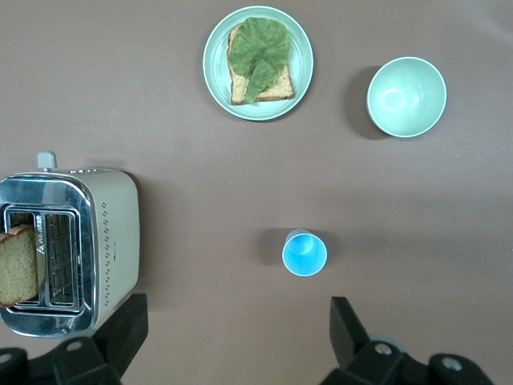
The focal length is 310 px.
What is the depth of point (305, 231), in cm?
61.0
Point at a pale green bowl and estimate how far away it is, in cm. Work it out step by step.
Pixel: (406, 95)
Edges: (367, 97), (446, 97)
Apparent size = 446 - 367 = 79 px
Physical size ≈ 13.2 cm
Distance from the camera = focal length · physical size / apparent size = 310 · 13.2 / 79 = 51.8 cm
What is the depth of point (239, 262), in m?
0.632
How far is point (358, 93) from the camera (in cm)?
58.5
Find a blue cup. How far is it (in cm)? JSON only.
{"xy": [305, 253], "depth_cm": 60.9}
